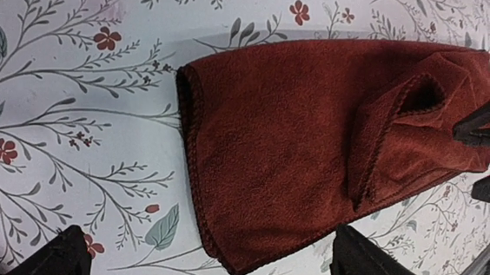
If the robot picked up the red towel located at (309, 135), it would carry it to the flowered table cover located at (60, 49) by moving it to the left in the frame.
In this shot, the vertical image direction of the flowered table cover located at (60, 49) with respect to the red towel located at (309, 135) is up.
